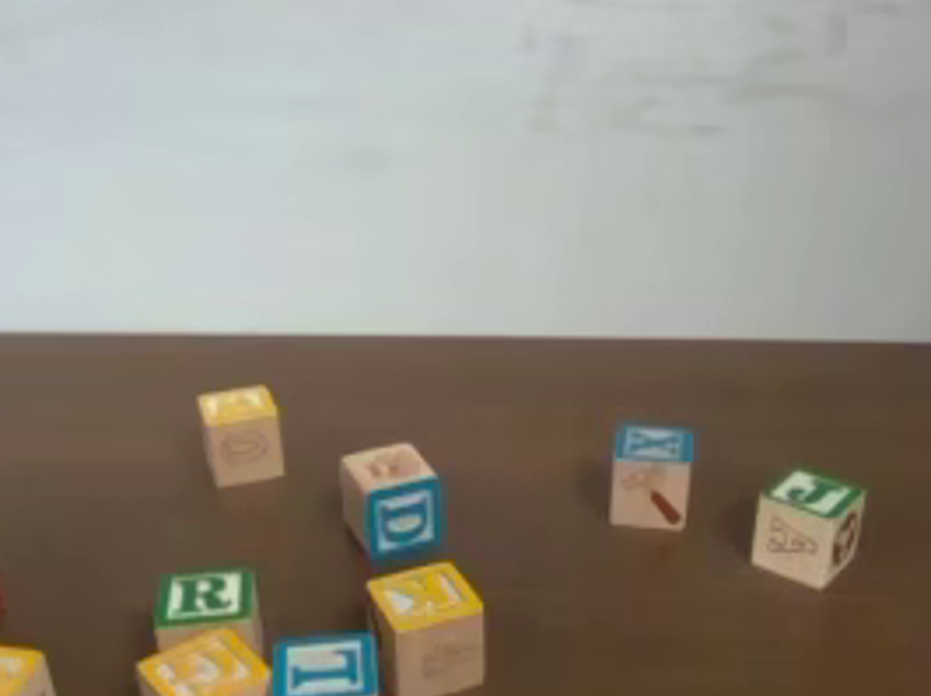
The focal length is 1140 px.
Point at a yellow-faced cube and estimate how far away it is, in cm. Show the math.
Location: (421, 599)
Endpoints: (416, 568), (447, 690)
Apparent span = √((447 − 416)² + (690 − 568)²) = 126 px
Actual span ≈ 4.1 cm
Distance = focal length × actual span / apparent span = 1140 × 4.1 / 126 = 37.1 cm
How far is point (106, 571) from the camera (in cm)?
43.3
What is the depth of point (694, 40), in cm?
54.6
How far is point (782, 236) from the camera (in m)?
0.594
